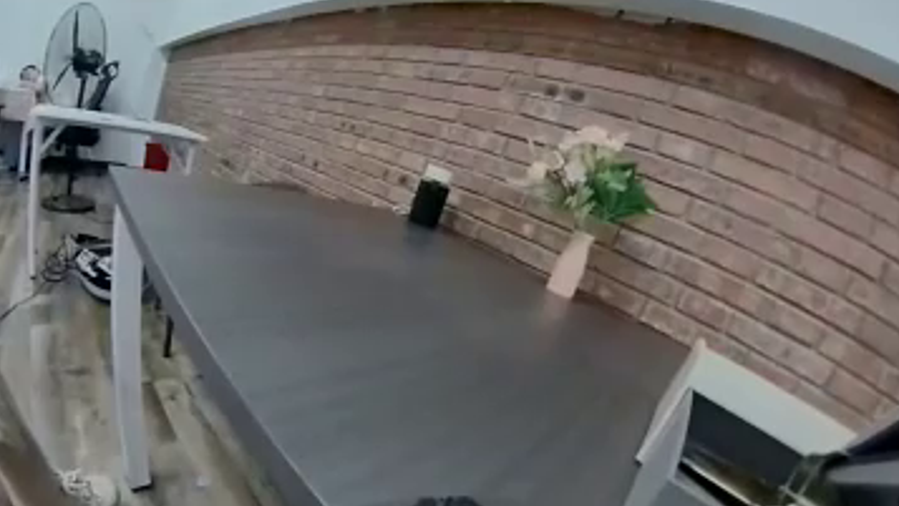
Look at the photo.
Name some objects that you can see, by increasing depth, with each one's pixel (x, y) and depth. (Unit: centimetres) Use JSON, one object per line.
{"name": "flower vase", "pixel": [570, 268], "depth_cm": 72.8}
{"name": "black cylindrical container", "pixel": [429, 200], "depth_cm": 95.8}

